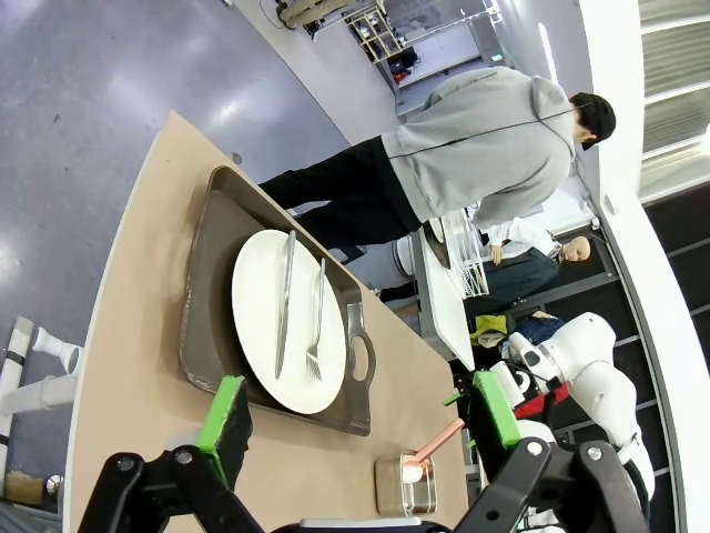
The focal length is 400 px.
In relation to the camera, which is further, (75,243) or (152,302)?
(75,243)

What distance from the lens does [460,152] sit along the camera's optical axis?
116.9 cm

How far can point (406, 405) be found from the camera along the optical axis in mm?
864

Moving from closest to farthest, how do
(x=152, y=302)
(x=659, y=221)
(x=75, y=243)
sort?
(x=152, y=302) → (x=75, y=243) → (x=659, y=221)

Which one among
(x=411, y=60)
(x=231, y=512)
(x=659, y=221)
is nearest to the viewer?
(x=231, y=512)

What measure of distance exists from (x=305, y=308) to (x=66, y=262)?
0.912 metres

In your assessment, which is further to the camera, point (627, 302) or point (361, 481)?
point (627, 302)

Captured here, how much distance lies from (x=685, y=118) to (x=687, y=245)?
139.3 centimetres

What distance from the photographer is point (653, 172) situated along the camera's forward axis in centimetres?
356.2

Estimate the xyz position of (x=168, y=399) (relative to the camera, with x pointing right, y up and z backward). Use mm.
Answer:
(-176, -119, -341)

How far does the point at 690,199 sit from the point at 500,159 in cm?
424.5

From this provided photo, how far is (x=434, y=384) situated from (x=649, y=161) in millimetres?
4106

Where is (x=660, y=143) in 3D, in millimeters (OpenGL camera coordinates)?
(3274, 1378, -3262)

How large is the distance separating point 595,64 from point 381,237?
2625 mm

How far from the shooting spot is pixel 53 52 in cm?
103.4

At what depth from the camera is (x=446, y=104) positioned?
3.927ft

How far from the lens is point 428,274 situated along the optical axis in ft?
4.866

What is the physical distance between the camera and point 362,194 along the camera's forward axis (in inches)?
52.52

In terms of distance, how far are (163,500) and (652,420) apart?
4.478 meters

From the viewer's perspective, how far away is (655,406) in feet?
10.185

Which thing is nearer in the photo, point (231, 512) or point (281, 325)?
point (231, 512)

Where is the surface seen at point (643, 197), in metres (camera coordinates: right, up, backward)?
(3.324, 0.868, -3.731)

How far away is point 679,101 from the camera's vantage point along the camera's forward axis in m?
2.763
